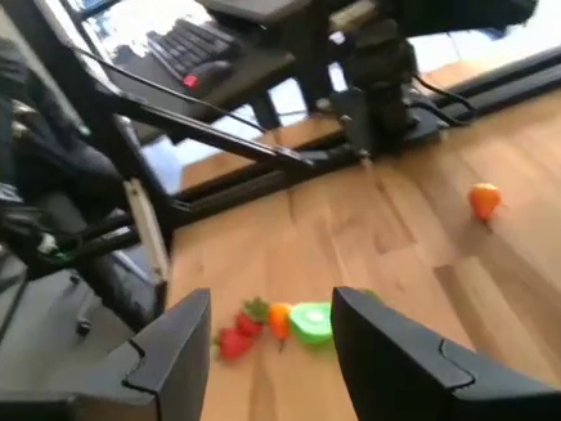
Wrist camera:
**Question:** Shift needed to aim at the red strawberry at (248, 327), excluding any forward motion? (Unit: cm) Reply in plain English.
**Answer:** 0.0 cm to the left and 19.5 cm down, then it's aligned.

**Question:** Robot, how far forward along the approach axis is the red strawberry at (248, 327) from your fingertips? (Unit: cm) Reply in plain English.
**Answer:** 28.0 cm more.

